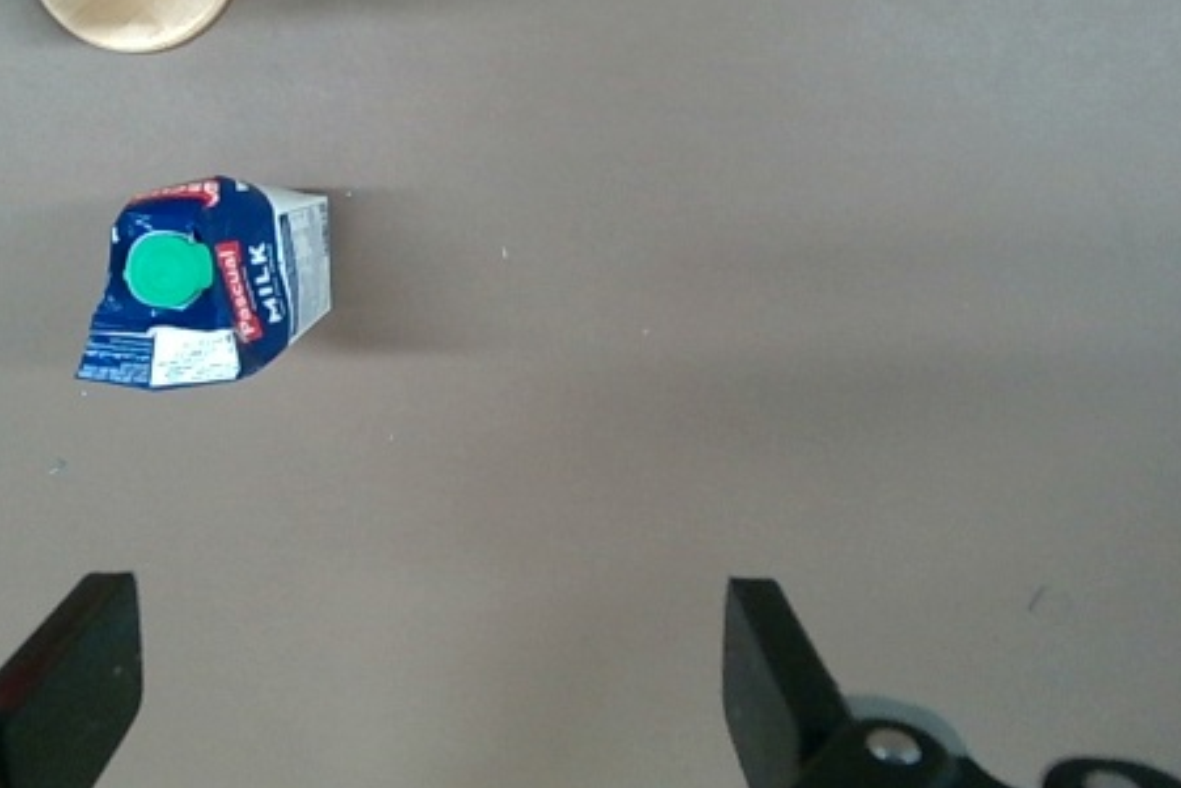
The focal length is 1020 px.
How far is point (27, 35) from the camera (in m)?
0.603
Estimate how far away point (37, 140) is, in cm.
61.1
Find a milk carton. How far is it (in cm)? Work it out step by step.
Position in the image: (216, 260)
Edge pixels: (204, 181), (204, 383)
Apparent size = 383 − 181 = 202 px
Actual size ≈ 9.0 cm
Distance = focal length × actual size ÷ apparent size = 1020 × 9.0 ÷ 202 = 45.4 cm
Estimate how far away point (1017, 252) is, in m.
0.615
